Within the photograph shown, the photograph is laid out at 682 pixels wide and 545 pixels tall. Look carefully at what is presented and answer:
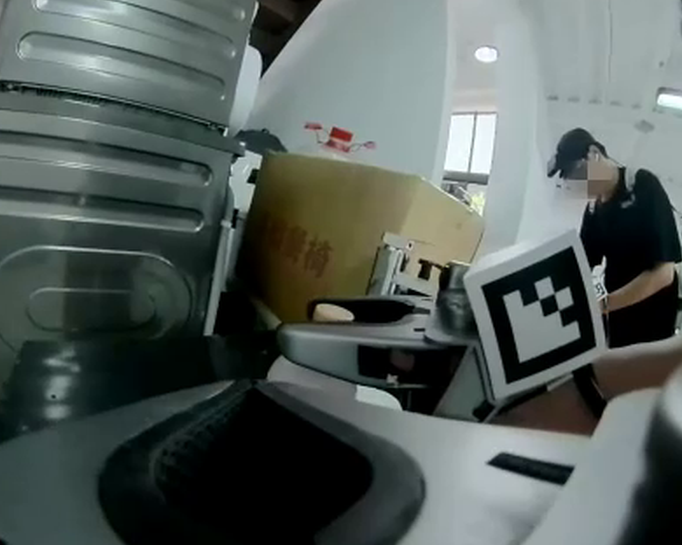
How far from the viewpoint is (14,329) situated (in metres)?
0.24

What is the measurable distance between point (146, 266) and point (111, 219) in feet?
0.38

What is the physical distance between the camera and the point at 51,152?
0.733 ft

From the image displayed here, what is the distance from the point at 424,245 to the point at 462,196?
101.2 centimetres

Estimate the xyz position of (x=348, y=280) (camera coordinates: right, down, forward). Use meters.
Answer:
(0.017, 0.016, 0.566)

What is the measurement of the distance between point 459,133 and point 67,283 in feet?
20.23

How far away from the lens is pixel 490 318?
12.9cm

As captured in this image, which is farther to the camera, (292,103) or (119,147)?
(292,103)

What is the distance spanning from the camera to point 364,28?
1.14 m

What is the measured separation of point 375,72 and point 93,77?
1.26m

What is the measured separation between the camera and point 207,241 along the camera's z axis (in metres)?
0.49

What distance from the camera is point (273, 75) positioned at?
159.6cm

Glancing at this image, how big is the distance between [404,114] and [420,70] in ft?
0.70

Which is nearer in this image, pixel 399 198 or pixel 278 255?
pixel 399 198

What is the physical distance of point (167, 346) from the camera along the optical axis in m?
0.24

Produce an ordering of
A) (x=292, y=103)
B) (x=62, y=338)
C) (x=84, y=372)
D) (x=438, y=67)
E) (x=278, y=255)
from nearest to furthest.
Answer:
(x=84, y=372) < (x=62, y=338) < (x=278, y=255) < (x=438, y=67) < (x=292, y=103)

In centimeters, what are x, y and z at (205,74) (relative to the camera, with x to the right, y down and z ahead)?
(-22.9, -37.8, 37.2)

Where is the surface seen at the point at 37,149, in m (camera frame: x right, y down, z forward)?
(-0.449, -0.193, 0.204)

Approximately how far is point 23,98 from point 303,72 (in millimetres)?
1634

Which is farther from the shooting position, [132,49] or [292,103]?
[292,103]

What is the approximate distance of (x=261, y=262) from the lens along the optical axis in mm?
791

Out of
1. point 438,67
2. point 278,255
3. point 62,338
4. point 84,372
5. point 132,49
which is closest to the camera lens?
point 84,372

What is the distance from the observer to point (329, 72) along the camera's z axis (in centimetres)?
130.5
